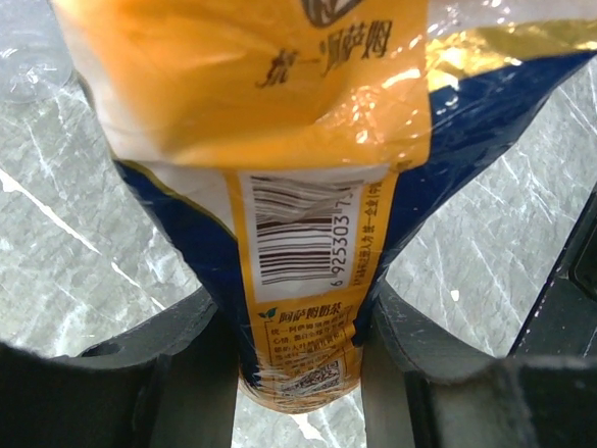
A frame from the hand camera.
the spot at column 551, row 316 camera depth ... 0.418 metres
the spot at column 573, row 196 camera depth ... 0.468 metres
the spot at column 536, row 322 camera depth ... 0.413 metres
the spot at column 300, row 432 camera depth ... 0.346 metres
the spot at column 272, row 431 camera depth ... 0.341 metres
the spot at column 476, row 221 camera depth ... 0.432 metres
